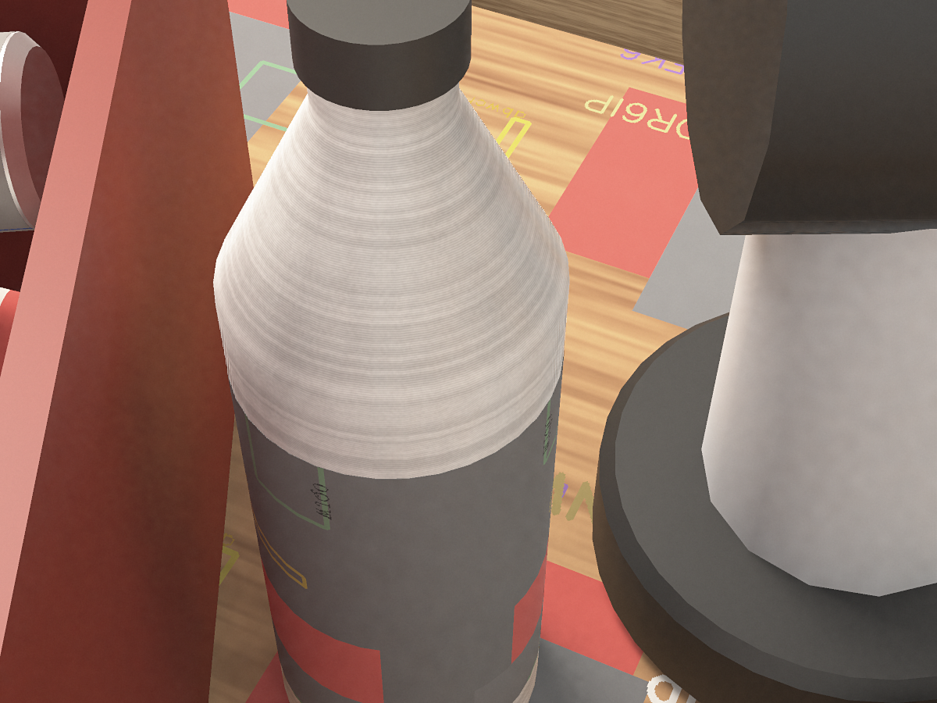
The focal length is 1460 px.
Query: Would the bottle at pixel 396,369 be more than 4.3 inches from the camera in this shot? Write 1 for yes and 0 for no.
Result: 1
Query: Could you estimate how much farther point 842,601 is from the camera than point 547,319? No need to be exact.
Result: 4 inches
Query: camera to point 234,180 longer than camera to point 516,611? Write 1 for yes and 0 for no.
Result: 1
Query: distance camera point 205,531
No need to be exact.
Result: 15 inches
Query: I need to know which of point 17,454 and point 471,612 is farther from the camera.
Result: Point 471,612
